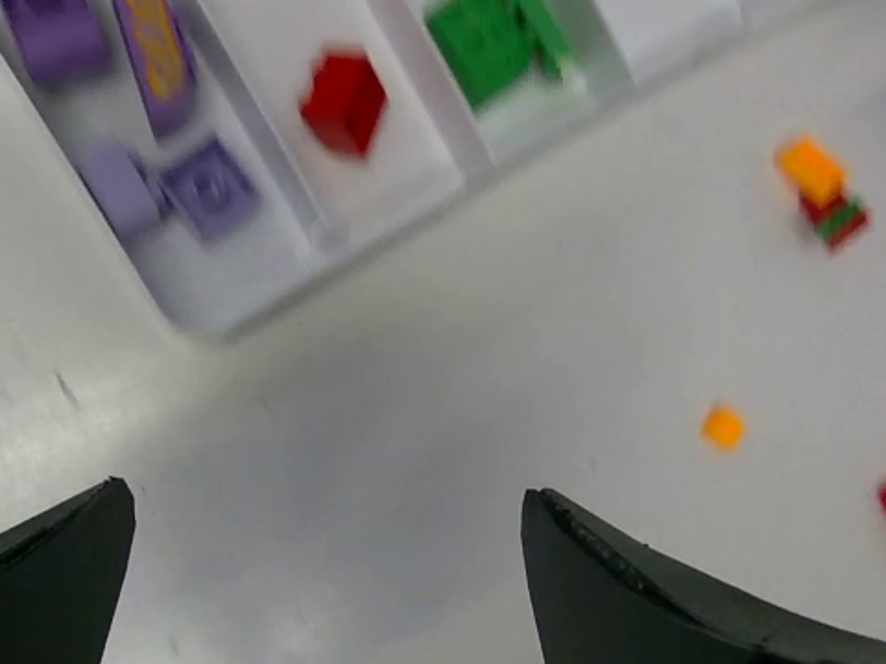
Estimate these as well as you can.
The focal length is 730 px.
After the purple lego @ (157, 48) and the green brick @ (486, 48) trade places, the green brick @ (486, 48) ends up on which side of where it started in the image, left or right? left
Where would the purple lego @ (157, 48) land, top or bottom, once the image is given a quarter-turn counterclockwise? bottom
